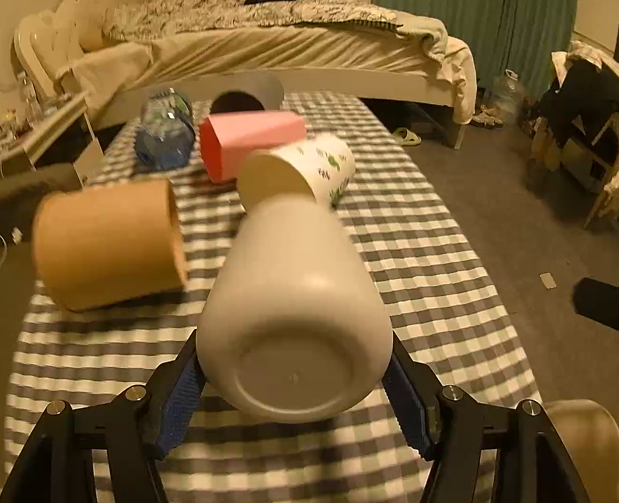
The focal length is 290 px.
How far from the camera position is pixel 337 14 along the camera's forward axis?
0.893 metres

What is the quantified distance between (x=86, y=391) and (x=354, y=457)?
170 millimetres

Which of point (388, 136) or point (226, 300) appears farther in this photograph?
point (388, 136)

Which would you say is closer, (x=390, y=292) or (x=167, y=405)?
(x=167, y=405)

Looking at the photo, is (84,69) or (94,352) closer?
(94,352)

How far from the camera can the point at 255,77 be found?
321 mm

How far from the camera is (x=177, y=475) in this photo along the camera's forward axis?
112mm

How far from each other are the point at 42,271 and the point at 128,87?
1.228 meters

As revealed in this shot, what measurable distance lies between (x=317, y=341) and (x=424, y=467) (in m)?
0.119

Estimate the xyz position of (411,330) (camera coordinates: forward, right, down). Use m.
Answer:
(0.180, 0.067, 0.051)

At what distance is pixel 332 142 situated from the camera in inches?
8.86

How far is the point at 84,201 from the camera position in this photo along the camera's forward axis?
13.3 centimetres

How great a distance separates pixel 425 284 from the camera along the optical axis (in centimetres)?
20.4

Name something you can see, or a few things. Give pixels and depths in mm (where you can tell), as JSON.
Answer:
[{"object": "bed", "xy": [280, 37], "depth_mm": 931}, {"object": "plain white cup", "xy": [292, 314], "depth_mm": 78}, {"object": "pink box", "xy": [252, 142], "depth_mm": 241}, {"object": "grey cup", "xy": [252, 94], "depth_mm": 281}, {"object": "checked tablecloth", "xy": [424, 267], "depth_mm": 215}, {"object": "water bottle", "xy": [165, 133]}]

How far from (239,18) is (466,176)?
1250 millimetres

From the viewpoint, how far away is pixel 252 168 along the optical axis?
0.196 meters

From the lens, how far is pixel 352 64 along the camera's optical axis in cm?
105.3

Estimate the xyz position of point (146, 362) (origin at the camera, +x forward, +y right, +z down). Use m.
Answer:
(0.155, -0.101, 0.069)
